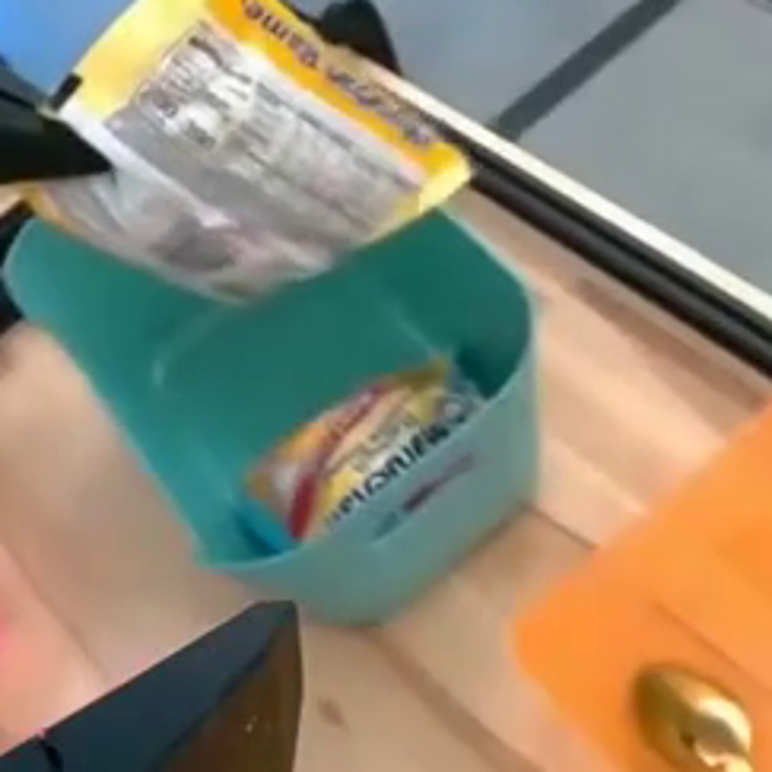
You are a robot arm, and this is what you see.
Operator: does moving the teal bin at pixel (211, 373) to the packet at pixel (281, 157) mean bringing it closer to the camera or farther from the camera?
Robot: Closer
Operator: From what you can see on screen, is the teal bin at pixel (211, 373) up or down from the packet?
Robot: Down
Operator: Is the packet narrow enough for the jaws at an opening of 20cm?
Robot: Yes
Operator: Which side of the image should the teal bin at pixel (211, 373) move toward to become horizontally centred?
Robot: Right
